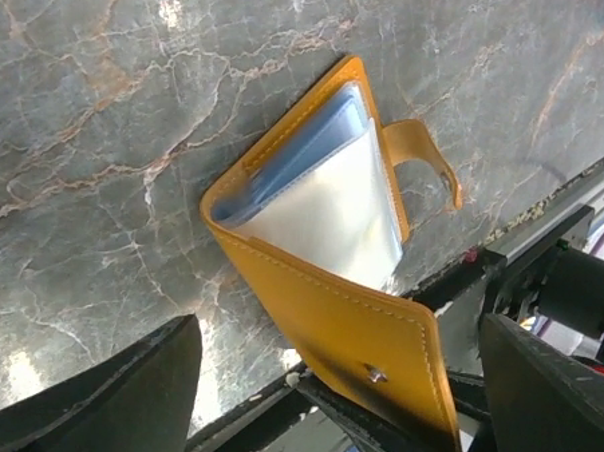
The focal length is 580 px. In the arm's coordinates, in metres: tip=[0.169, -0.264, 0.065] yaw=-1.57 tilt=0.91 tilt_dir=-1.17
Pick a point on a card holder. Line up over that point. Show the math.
Card holder: at (363, 333)
Going straight down, the gripper lands at: (195, 247)
Gap right in the image ≈ 0.015 m
Gap up in the image ≈ -0.013 m
Image right, in the arm's axes = (cos(yaw), sin(yaw)) = (cos(-1.57), sin(-1.57)) = (0.001, -1.000)
Image up, in the arm's axes = (-sin(yaw), cos(yaw)) = (1.000, 0.001)
Move = gap right × image right + gap up × image up = 0.015 × (0.001, -1.000) + (-0.013) × (1.000, 0.001) = (-0.013, -0.015) m
New position = tip + move = (0.169, -0.264) + (-0.013, -0.015) = (0.156, -0.279) m
Length of the move = √((-0.013)² + (-0.015)²) = 0.01985 m
Lined up to begin with (within 0.02 m)? 0.01985 < 0.02, so yes
